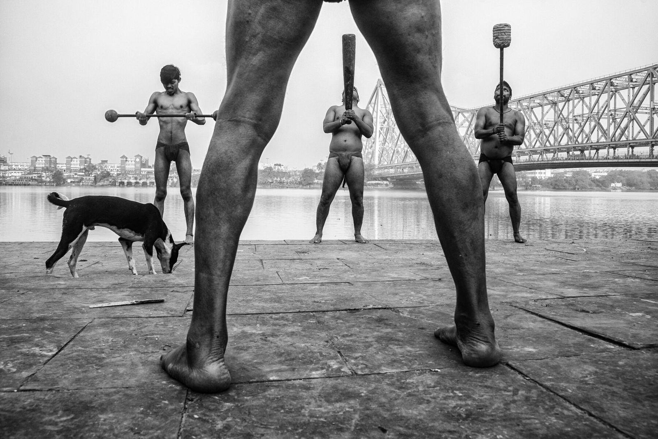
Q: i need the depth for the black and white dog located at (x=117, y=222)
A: roughly 446.3cm
